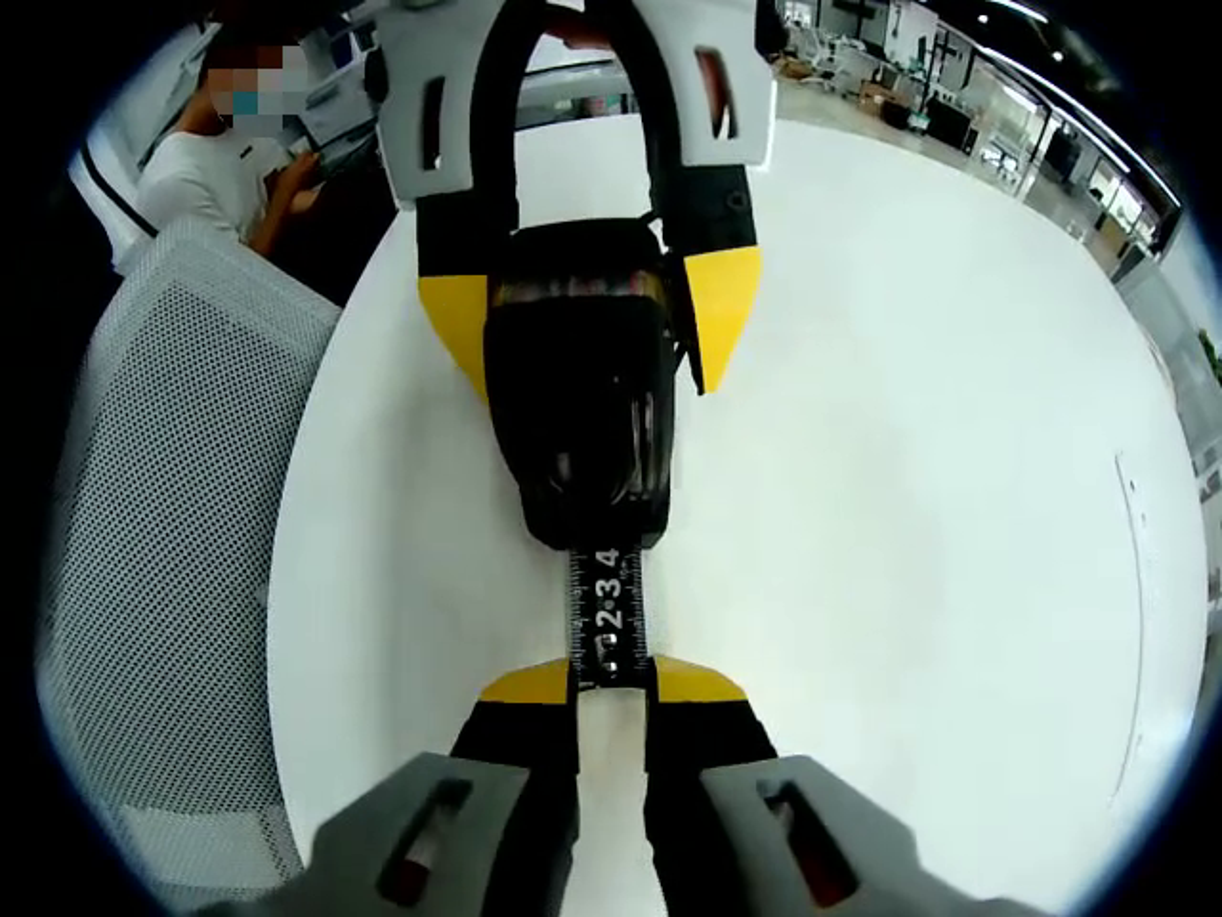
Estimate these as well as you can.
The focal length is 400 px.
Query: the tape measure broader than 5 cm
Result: no
